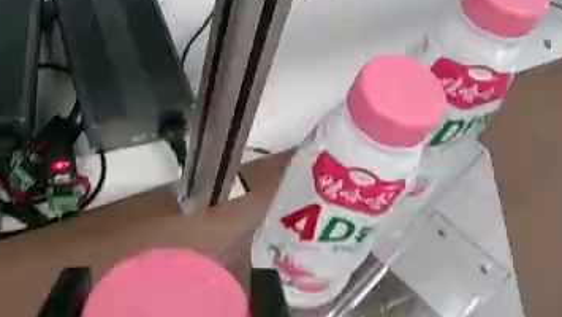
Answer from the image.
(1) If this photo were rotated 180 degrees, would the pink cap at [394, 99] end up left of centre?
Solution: Yes.
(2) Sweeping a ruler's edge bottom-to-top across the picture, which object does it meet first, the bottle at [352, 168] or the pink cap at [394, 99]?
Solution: The bottle.
